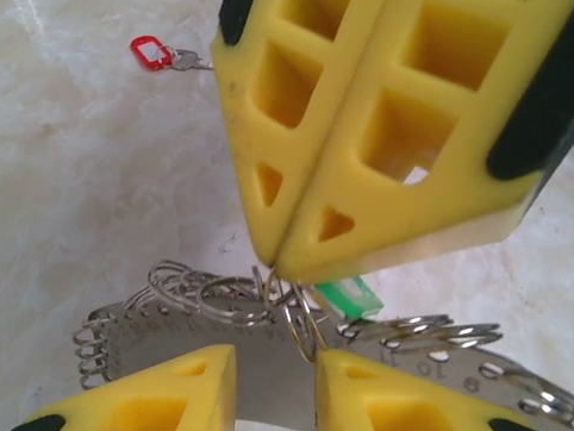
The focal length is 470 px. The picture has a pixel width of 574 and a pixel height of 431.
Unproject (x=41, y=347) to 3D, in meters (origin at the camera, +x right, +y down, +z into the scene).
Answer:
(-0.117, 0.063, 0.221)

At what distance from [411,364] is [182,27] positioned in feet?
1.219

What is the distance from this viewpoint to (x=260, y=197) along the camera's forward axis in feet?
0.237

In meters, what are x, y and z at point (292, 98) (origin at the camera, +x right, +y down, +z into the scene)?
(0.001, -0.019, 0.077)

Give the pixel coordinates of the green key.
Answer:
(349, 292)

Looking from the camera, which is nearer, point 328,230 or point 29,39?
point 328,230

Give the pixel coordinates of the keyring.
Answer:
[178, 289]

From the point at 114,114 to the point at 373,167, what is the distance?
0.293m

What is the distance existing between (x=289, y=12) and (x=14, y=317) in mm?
225

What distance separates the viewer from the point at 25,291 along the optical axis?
0.237 m

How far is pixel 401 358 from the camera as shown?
97 millimetres

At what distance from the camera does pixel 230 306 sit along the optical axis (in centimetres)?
10.9

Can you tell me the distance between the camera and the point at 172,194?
0.283m

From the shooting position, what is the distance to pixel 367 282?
0.847 ft

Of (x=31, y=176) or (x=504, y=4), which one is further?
(x=31, y=176)

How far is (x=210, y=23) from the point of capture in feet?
1.316

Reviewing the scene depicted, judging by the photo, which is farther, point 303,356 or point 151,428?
point 303,356

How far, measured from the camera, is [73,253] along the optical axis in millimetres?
253
